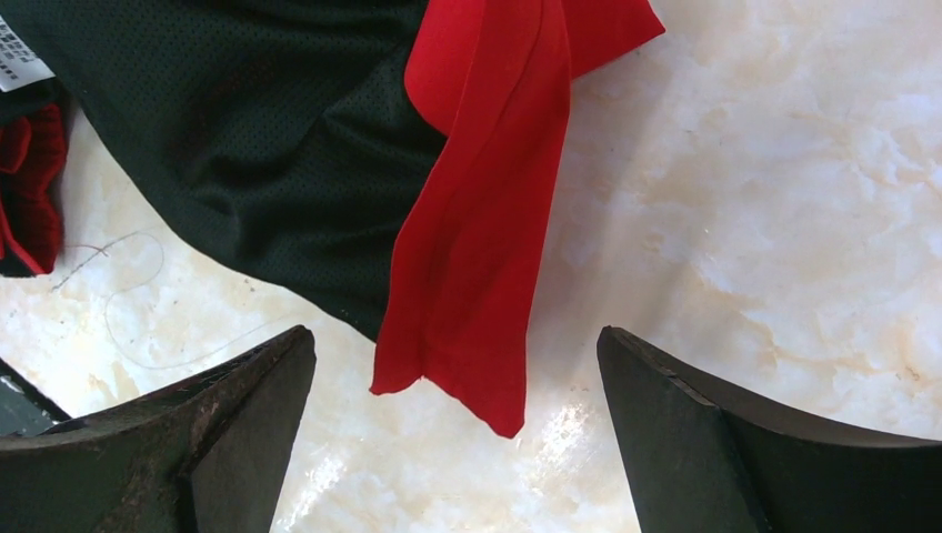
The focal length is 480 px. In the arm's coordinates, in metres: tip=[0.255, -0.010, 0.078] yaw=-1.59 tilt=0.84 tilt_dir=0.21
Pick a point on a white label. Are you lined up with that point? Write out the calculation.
White label: pixel (24, 69)
Spot straight below the gripper: (465, 330)
Offset right in the image ≈ -0.187 m
Offset up in the image ≈ 0.099 m
Image right, in the arm's axes = (cos(yaw), sin(yaw)) = (cos(-1.59), sin(-1.59)) = (-0.019, -1.000)
Image up, in the arm's axes = (-sin(yaw), cos(yaw)) = (1.000, -0.019)
Move = offset right × image right + offset up × image up = -0.187 × (-0.019, -1.000) + 0.099 × (1.000, -0.019) = (0.103, 0.185) m
Goal = tip + move = (0.255, -0.010) + (0.103, 0.185) = (0.358, 0.175) m
Length of the move = √(0.103² + 0.185²) = 0.212 m
Lined up (within 0.02 m)? 0.212 ≥ 0.02, so no
